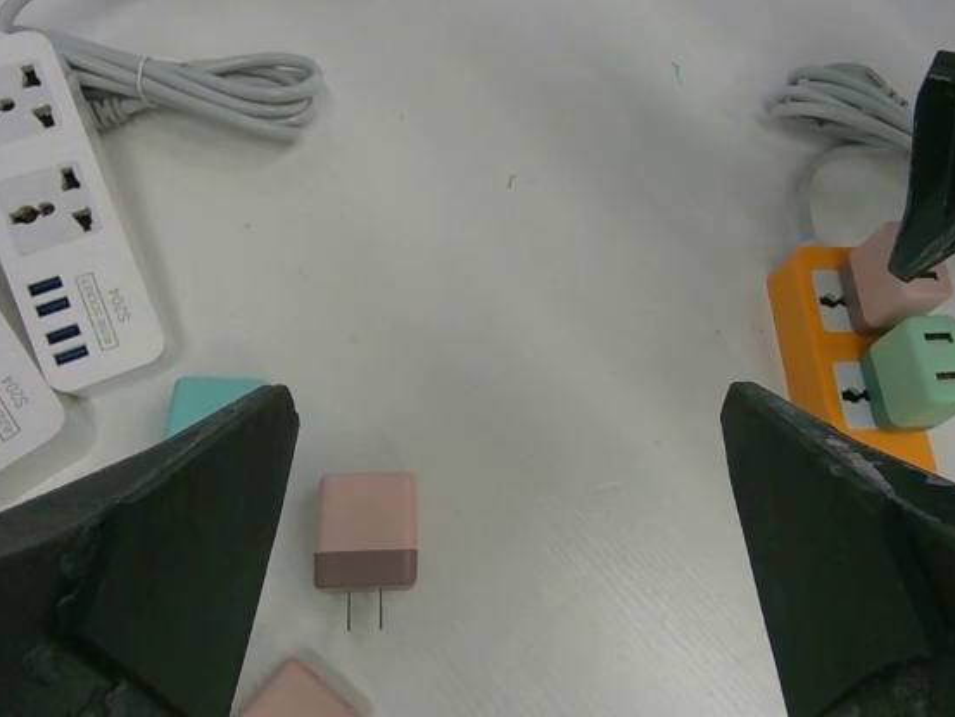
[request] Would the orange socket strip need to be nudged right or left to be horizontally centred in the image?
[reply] Left.
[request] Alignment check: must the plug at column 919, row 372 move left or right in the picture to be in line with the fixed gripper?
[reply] Left.
